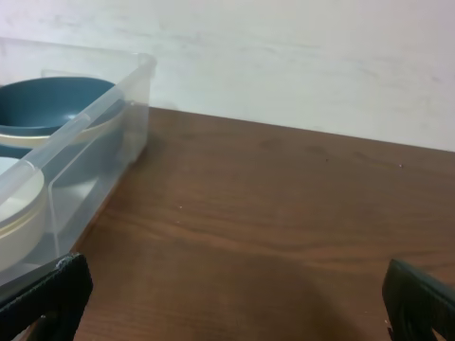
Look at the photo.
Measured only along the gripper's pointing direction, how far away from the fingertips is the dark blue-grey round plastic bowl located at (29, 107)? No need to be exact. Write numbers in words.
Thirteen inches.

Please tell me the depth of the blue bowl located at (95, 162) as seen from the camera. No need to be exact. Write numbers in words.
Thirteen inches.

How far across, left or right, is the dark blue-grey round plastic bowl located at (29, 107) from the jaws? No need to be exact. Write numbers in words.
Eleven inches left.

